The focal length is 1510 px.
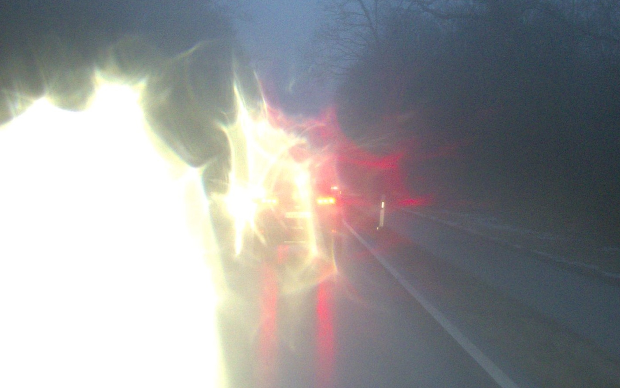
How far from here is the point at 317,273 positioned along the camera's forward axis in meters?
28.7

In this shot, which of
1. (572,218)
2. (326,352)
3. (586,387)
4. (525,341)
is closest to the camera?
(586,387)

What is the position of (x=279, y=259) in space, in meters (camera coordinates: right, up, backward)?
(-0.58, -1.25, -28.77)

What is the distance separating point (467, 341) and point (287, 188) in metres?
14.3

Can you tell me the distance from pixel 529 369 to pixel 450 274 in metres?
12.5

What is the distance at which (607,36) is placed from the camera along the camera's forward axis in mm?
46001

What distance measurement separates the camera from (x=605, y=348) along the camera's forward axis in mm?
14762

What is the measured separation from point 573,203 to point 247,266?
25.2 m

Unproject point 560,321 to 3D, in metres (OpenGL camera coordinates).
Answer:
(2.84, -1.43, -17.11)

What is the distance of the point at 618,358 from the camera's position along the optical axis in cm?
1406

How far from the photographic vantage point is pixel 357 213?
28736 millimetres

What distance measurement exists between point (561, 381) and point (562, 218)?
3943 cm

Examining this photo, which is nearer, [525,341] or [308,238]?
[525,341]

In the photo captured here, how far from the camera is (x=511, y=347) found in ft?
48.3

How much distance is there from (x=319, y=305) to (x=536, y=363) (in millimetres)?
15709

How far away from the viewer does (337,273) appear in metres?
28.8

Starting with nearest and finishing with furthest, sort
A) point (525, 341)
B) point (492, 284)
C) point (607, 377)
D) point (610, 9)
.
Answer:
point (607, 377) < point (525, 341) < point (492, 284) < point (610, 9)

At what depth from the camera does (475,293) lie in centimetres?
2099

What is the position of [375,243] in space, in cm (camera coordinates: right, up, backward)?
(125, -93, -2872)

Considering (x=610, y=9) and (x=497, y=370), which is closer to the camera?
(x=497, y=370)

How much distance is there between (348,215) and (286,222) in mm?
1193

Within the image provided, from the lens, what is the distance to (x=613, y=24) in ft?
131

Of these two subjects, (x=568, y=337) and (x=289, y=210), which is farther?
(x=289, y=210)
